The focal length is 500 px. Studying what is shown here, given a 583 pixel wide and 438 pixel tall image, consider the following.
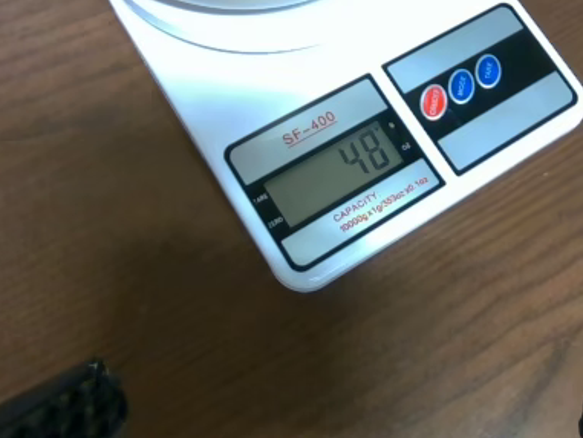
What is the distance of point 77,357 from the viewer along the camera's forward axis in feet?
0.62

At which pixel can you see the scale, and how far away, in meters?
[195,83], 0.199 meters

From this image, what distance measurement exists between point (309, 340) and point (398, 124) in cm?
9.0

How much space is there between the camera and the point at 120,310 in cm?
19.5

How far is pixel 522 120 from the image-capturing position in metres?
0.19

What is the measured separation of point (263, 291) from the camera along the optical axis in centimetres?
19.3

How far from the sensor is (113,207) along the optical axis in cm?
20.9

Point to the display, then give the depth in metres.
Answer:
[340, 175], 0.188 metres

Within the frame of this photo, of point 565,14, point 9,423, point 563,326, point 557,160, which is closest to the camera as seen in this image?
point 9,423

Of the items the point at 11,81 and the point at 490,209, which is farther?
the point at 11,81

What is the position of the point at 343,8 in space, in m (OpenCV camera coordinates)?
(0.021, -0.083, 0.196)

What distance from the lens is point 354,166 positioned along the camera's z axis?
0.19m

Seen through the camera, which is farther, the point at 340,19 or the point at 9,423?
the point at 340,19

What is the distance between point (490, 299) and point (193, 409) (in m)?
0.12

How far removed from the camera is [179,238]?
7.98 inches

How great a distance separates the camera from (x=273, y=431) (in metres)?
0.18

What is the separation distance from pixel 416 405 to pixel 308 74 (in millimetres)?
132

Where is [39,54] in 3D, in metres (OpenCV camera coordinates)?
(-0.112, -0.074, 0.238)
